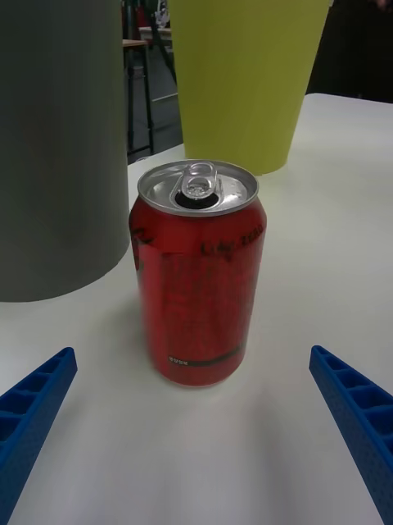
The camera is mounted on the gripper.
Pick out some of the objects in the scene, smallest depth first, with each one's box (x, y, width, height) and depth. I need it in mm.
- red soda can: [129, 161, 138, 225], 132 mm
- dark gray bin: [0, 0, 129, 301], 225 mm
- yellow-green bin: [169, 0, 161, 175], 358 mm

